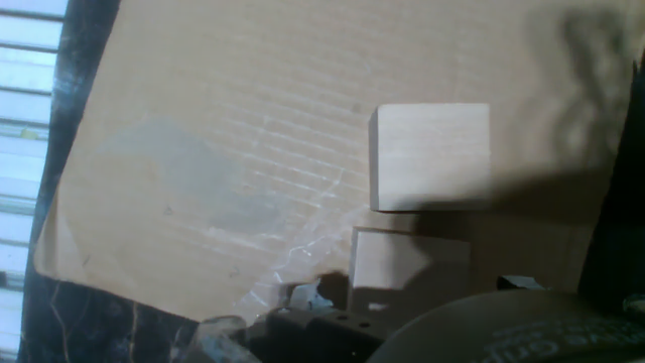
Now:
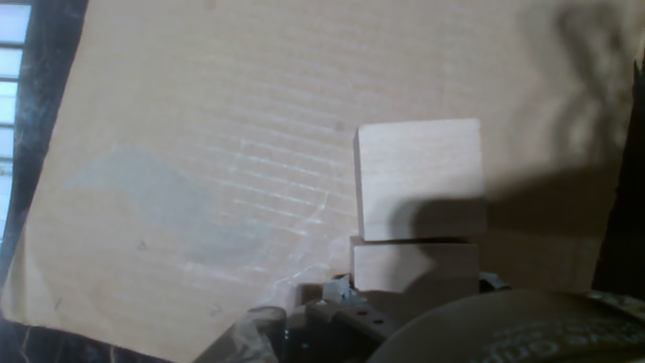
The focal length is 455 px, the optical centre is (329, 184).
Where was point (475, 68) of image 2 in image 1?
[485, 60]
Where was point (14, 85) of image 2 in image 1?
[53, 55]
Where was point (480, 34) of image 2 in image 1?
[491, 29]
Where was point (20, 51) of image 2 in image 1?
[61, 24]
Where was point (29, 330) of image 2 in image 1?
[59, 284]
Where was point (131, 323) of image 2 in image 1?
[154, 281]
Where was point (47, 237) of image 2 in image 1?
[79, 198]
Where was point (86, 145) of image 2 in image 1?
[119, 114]
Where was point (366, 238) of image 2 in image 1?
[380, 209]
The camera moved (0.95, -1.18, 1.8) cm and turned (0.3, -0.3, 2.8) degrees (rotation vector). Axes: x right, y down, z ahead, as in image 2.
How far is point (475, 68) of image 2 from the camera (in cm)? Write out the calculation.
In image 1: (485, 60)
Lens distortion: small
With the camera's turn undone = (485, 60) rotated by (-0.3, 0.3, -2.8) degrees = (481, 55)
Parallax in y = 55 - 68 = -13 px
Pixels from centre = 55 - 184 = -129 px
Depth = (focal length * move down - pixels from centre * move ahead) / parallax = (455 * (-1.18) - (-129) * 1.8) / (-13) = (-536.9 - (-232.2)) / (-13) = -304.7 / (-13) = 23.4 cm
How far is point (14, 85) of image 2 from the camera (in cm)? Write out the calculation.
In image 1: (53, 55)
Lens distortion: small
With the camera's turn undone = (53, 55) rotated by (-0.3, 0.3, -2.8) degrees = (51, 71)
Parallax in x = 51 - 14 = 37 px
Pixels from centre = 51 - 329 = -278 px
Depth = (focal length * move right - pixels from centre * move ahead) / parallax = (455 * 0.95 - (-278) * 1.8) / 37 = (432.25 - (-500.4)) / 37 = 932.65 / 37 = 25.2 cm
